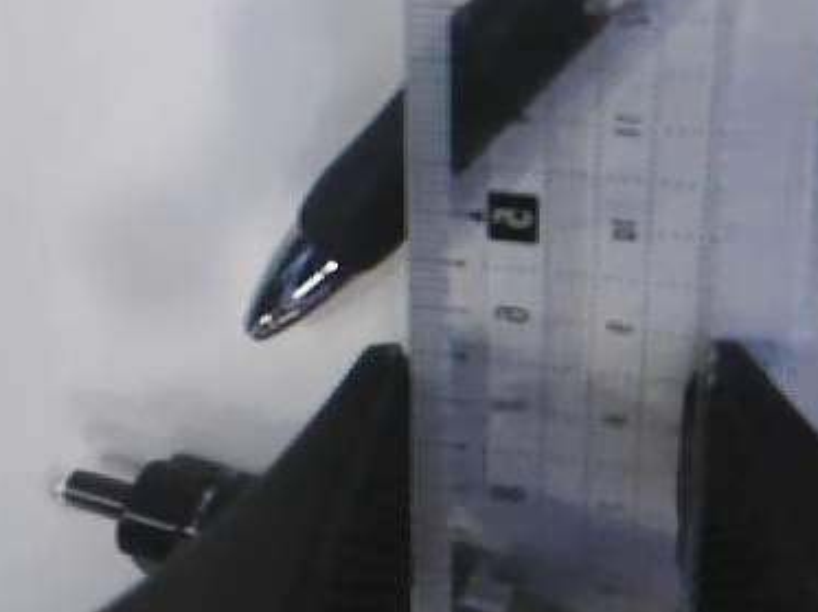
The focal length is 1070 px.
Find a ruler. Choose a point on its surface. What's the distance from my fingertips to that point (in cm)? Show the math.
Where the fingertips would meet: pixel (546, 374), depth ≈ 12.1 cm
Ruler: pixel (569, 257), depth ≈ 11.2 cm
Forward = object depth - fingertip depth = 11.2 - 12.1 = -0.9 cm
Right of the fingertips ≈ 0.2 cm
Down from the fingertips ≈ -1.4 cm
Straight-line distance = √(forward² + right² + down²) = √((-0.9)² + 0.2² + (-1.4)²) = 1.7 cm
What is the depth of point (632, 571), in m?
0.12
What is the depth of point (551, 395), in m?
0.12
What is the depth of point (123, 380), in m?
0.13
